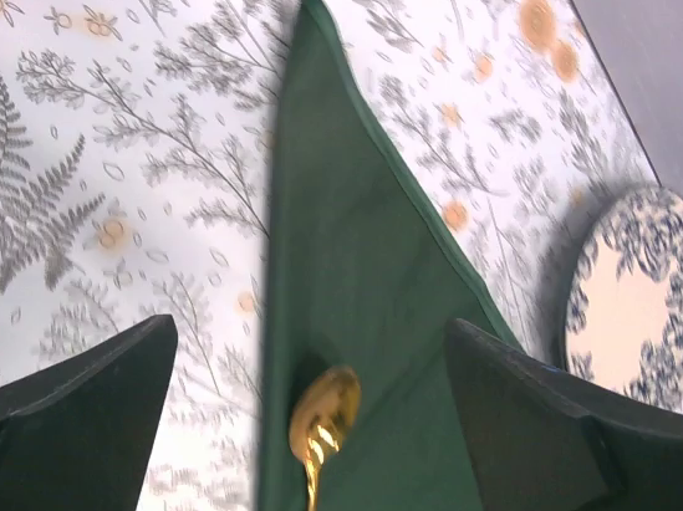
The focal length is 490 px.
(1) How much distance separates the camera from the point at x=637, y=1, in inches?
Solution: I'd say 14.7 inches.
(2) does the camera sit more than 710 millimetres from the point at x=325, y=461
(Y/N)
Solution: N
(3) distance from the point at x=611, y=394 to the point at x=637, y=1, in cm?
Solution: Best guess: 39.1 centimetres.
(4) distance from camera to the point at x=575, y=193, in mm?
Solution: Its depth is about 404 millimetres.
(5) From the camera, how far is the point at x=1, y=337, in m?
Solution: About 0.204 metres.
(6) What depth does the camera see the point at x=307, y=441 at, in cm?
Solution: It's 27.0 centimetres away.
